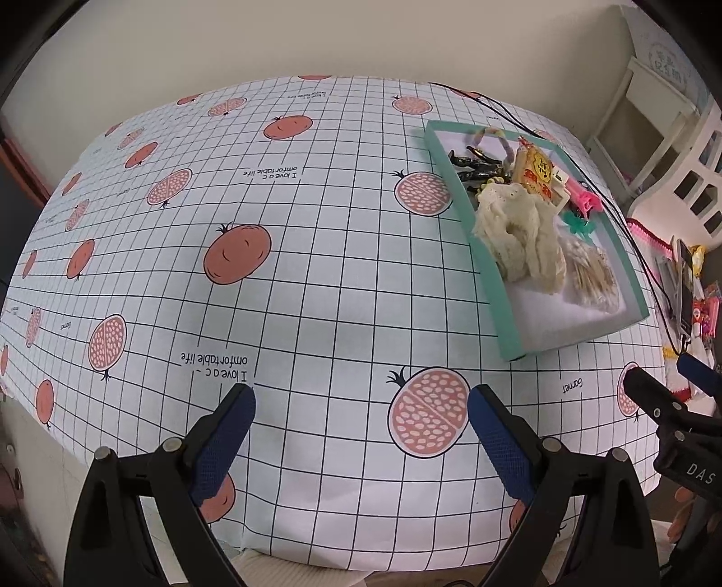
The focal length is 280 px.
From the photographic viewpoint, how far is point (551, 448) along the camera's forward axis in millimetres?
64

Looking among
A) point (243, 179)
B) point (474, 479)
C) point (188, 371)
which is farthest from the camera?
point (243, 179)

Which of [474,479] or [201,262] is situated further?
[201,262]

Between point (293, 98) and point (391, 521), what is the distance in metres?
0.560

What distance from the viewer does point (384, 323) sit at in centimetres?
21.6

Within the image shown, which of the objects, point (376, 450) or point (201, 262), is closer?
point (376, 450)

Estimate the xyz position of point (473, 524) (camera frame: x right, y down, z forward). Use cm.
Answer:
(8.9, 16.7, 15.7)

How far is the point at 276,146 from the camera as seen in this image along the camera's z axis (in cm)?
29.8

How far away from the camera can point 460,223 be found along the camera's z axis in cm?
25.5

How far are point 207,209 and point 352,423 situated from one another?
26.3cm

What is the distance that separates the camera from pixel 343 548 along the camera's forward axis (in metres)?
0.152

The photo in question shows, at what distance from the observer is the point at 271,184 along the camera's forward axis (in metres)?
0.271

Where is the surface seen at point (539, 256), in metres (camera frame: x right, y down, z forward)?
(0.151, -0.047, 0.196)

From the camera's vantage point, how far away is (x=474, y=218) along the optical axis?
0.225 metres

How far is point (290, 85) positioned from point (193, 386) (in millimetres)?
505

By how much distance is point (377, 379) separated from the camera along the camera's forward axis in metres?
0.200

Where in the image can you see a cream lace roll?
(519, 235)

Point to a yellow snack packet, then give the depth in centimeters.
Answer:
(535, 170), 21.1 centimeters

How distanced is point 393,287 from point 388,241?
0.152ft

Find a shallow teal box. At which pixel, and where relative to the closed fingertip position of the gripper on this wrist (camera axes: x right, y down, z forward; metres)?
(488, 276), offset (0.109, -0.065, 0.086)
